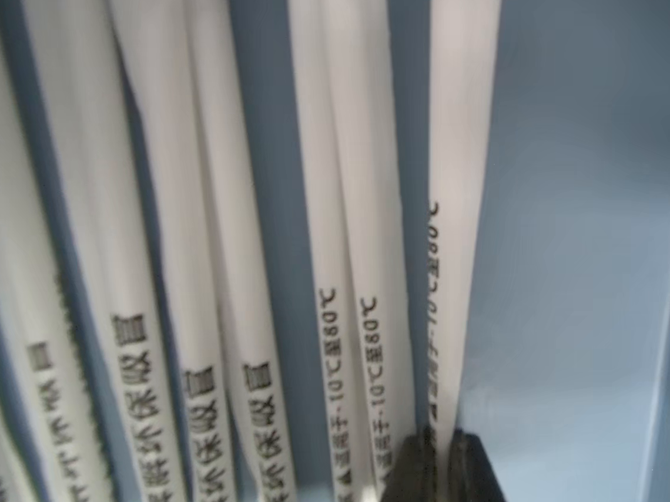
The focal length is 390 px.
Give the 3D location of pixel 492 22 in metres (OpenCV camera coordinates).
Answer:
(0.028, -0.038, 0.065)

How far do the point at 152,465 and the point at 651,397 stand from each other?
120 mm

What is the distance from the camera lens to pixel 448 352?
8.0 cm

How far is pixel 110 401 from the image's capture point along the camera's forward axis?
0.094m

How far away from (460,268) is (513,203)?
0.019m

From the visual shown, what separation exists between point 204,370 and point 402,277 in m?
0.042

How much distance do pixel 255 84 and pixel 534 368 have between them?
0.278ft

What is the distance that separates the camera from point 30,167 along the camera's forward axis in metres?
0.082

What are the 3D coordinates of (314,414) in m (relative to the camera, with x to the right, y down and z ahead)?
(-0.003, 0.034, 0.093)

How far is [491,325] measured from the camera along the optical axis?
0.087 meters

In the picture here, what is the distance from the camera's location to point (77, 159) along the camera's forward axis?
79 millimetres

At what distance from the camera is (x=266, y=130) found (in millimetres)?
77

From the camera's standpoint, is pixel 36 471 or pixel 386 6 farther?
pixel 36 471

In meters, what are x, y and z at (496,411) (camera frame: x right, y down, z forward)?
(0.041, 0.038, 0.093)

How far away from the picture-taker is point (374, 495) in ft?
0.309

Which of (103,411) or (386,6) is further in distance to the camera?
(103,411)

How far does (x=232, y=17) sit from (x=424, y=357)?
72 millimetres

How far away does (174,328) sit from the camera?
8.5 centimetres

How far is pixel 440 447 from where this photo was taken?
0.086m
